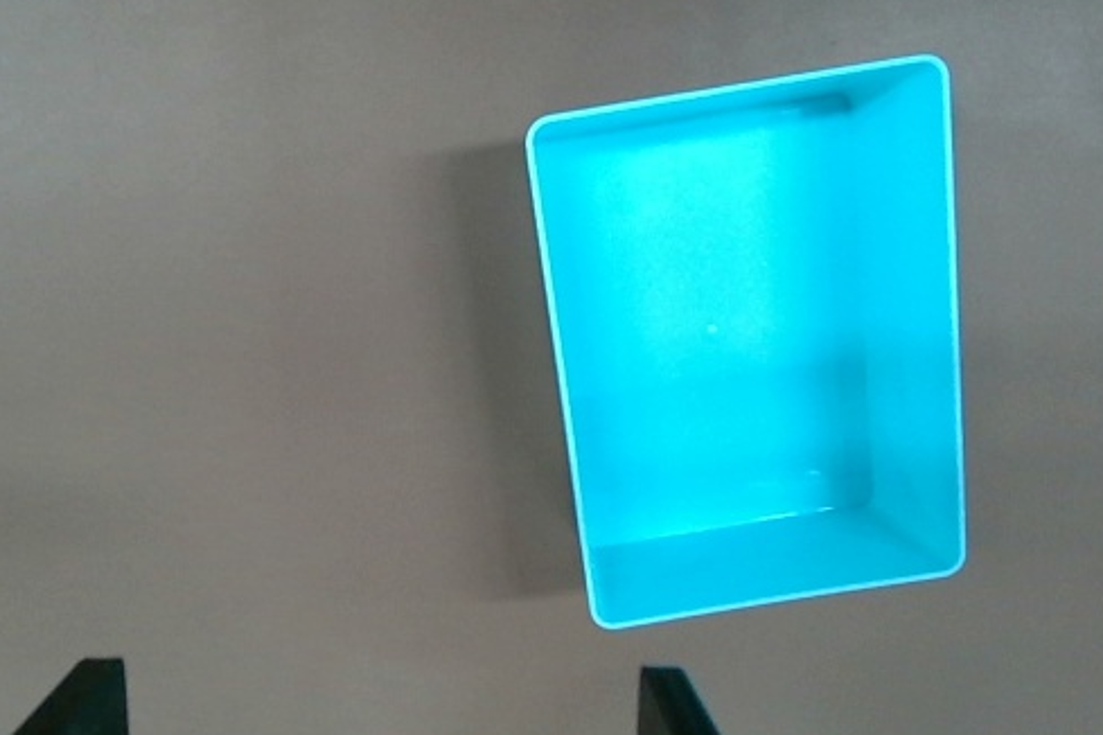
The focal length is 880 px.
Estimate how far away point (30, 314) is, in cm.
61.5
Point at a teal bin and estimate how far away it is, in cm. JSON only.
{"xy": [747, 341], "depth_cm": 61.8}
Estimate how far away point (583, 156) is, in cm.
59.3
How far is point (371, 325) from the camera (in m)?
0.618
